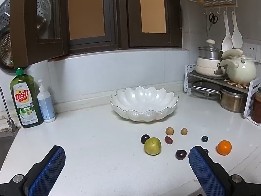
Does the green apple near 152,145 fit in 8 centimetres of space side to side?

yes

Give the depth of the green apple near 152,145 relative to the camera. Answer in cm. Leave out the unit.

38.0

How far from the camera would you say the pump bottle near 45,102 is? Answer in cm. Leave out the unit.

55.6

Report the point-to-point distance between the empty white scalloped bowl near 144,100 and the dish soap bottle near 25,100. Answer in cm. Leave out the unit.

53.4

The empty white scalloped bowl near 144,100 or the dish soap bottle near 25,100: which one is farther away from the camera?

empty white scalloped bowl

